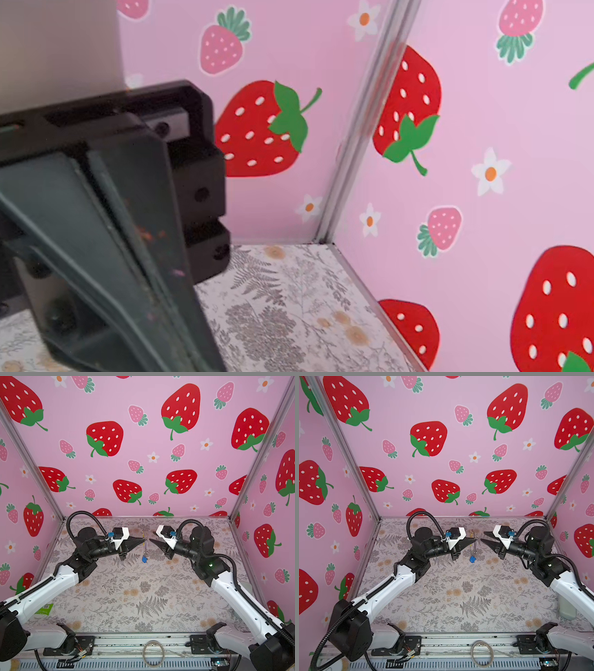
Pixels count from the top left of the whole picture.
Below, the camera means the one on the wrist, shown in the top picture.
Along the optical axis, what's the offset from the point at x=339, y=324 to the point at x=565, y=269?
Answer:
-7.0 in
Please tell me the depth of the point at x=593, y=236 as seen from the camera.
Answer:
20.3 in
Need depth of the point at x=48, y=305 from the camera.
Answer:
5.6 in
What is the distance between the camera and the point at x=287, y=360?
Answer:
24.3 in
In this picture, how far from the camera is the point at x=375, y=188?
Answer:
33.9 in
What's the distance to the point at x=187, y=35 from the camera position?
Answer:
27.9 in
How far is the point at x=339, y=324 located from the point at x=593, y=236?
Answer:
14.7 in
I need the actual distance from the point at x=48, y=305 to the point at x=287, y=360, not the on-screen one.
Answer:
20.3 in
